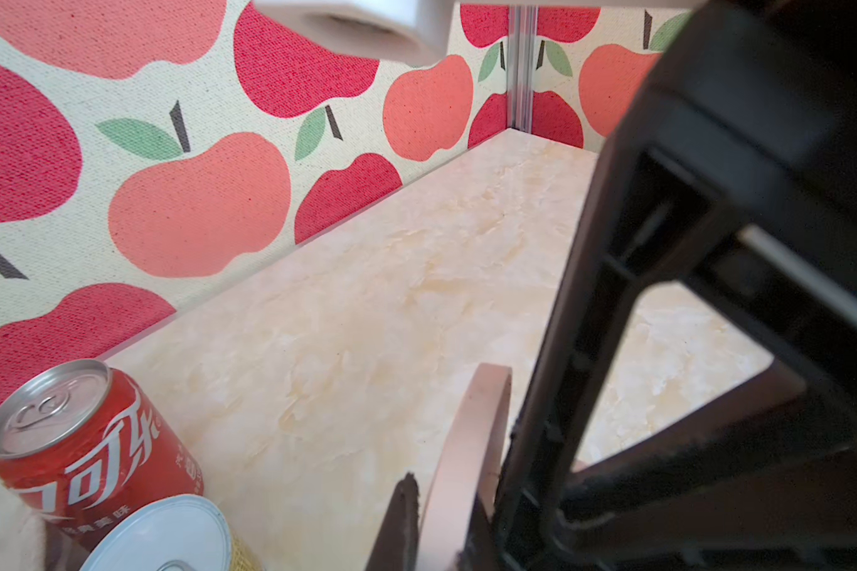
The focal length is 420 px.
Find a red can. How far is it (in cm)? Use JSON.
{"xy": [89, 455], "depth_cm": 20.6}
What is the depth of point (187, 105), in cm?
41.4
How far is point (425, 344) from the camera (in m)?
0.379
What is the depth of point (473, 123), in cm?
72.0
